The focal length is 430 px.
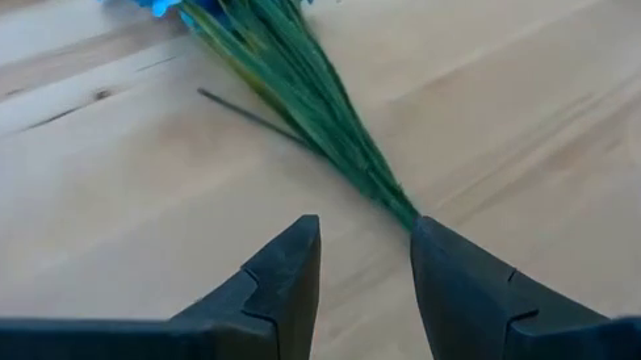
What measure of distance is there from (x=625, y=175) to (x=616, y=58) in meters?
0.08

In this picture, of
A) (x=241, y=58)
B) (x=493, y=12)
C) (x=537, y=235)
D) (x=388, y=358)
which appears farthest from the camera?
(x=493, y=12)

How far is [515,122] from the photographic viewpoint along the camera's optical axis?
208 millimetres

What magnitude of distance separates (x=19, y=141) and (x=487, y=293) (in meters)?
0.21

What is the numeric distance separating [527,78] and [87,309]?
9.06 inches

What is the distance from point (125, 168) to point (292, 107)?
0.08 meters

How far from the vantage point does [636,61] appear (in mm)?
231

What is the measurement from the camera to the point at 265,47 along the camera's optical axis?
8.20 inches

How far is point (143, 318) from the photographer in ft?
0.53

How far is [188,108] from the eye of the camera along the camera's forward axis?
203 mm

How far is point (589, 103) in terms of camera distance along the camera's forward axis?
0.22 metres

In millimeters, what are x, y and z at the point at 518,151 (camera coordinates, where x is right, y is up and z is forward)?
(95, 14, 201)

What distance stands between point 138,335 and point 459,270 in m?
0.06

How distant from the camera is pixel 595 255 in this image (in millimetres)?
180

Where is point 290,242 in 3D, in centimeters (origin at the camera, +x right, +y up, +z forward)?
(-0.6, -1.3, 8.7)

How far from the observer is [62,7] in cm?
22.7

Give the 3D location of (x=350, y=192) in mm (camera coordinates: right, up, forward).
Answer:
(13, -5, 188)

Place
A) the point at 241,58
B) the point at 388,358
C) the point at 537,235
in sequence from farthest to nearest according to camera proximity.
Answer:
the point at 241,58
the point at 537,235
the point at 388,358

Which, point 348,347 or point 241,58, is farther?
point 241,58

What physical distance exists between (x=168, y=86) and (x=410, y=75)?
0.12m

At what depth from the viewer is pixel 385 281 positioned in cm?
17.1

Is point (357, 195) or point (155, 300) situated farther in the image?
point (357, 195)

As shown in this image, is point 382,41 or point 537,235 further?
point 382,41
